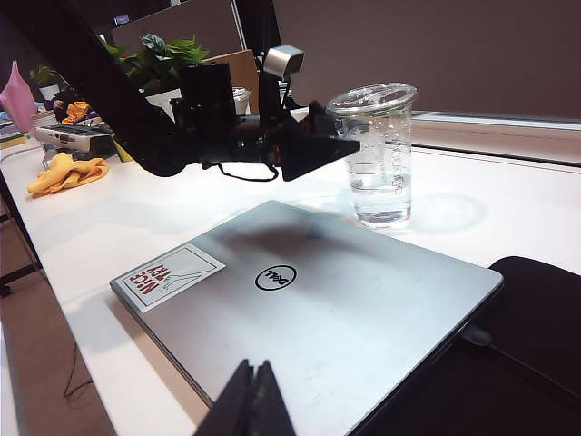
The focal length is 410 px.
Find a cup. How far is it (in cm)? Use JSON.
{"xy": [372, 115], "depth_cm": 40.2}
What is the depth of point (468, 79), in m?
0.714
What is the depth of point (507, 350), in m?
0.279
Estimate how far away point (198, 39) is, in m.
1.374
